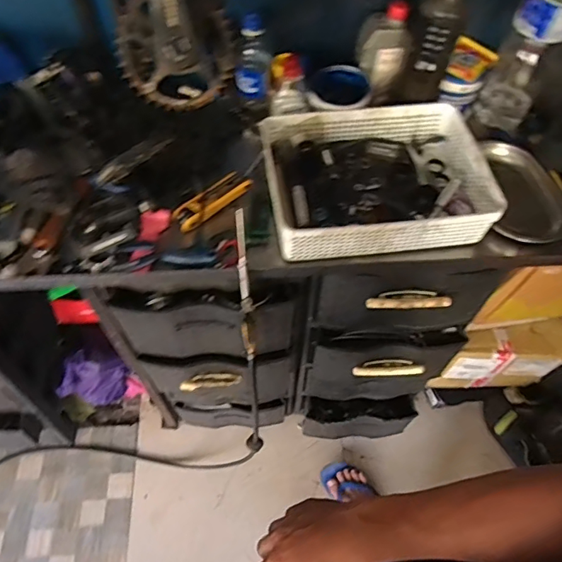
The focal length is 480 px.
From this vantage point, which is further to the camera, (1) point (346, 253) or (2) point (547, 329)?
(2) point (547, 329)

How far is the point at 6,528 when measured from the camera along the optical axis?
4.221 feet

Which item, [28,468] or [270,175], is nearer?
[270,175]

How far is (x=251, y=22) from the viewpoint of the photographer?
799mm

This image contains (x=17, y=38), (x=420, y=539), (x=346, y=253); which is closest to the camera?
(x=420, y=539)

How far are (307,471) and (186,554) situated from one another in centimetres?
38.1

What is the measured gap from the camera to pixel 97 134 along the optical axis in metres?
0.782

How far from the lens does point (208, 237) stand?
2.444 feet

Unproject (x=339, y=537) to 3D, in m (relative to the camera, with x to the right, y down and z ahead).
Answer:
(0.055, 0.243, 0.457)

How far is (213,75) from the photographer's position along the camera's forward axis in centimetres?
60.4

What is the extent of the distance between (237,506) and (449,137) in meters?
1.057

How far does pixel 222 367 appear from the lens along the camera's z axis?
94.8 centimetres

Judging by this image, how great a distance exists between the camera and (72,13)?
2.490 ft

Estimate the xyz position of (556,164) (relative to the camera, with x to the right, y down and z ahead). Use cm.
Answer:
(46.4, -19.7, 81.2)

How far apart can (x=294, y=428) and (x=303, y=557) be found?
38.74 inches

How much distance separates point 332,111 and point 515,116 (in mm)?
382

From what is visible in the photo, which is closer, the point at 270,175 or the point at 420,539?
the point at 420,539

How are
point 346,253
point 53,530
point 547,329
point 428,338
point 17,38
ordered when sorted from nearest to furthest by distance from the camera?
point 346,253
point 17,38
point 428,338
point 547,329
point 53,530

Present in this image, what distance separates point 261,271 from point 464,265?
1.081 ft

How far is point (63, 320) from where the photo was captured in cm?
128.9

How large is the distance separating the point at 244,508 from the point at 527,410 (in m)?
0.838

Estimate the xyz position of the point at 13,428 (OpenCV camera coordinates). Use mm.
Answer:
(-668, 369, 1206)

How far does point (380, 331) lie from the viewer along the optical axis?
3.060 ft
